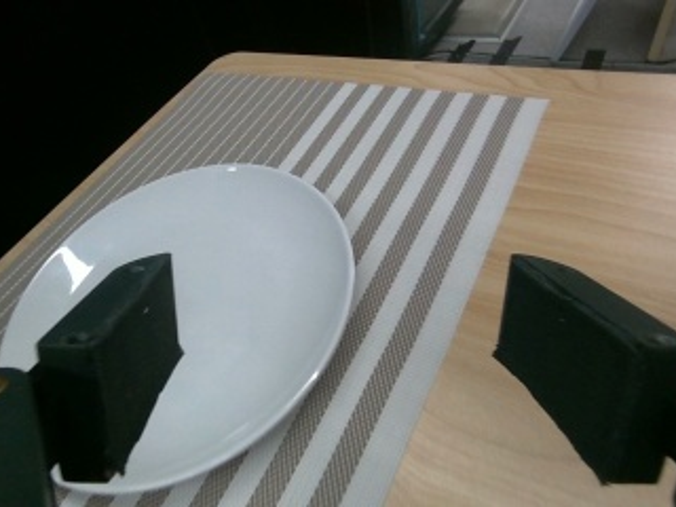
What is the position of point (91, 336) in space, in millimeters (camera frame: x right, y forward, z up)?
(-35, 63, -12)

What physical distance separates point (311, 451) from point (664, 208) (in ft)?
0.673

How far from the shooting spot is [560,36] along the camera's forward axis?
1538mm

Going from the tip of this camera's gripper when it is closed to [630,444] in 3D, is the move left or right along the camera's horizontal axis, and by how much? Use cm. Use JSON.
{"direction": "right", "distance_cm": 4.3}

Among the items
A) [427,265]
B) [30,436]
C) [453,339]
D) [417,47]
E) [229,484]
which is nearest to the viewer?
[30,436]

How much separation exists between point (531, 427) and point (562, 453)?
13 millimetres

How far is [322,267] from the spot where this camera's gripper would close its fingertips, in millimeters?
136

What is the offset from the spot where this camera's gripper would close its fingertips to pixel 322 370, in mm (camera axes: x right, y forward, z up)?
(-7, 82, -43)

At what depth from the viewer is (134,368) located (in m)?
0.073

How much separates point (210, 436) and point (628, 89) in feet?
1.028

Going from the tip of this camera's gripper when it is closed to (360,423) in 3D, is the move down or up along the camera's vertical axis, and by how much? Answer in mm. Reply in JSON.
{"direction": "down", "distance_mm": 66}

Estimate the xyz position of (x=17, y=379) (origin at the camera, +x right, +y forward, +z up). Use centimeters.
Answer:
(-4.3, 5.8, -1.7)

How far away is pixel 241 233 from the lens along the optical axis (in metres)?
0.282

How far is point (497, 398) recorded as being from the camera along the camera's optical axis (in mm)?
193

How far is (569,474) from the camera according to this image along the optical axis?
0.172 m

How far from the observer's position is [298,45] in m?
1.269

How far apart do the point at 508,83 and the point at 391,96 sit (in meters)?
0.080

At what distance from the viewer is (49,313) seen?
0.258 m

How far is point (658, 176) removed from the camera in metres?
0.250

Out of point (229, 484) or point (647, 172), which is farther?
point (647, 172)

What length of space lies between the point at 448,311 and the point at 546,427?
0.062 m

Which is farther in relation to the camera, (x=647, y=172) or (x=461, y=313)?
(x=647, y=172)

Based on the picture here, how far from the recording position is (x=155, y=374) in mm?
82

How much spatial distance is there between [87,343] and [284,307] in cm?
18.1

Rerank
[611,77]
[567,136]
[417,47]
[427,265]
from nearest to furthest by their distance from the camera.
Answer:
[427,265] < [567,136] < [611,77] < [417,47]

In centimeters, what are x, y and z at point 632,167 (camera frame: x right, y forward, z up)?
(15.6, 25.7, 4.6)

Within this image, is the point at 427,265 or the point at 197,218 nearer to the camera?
the point at 427,265
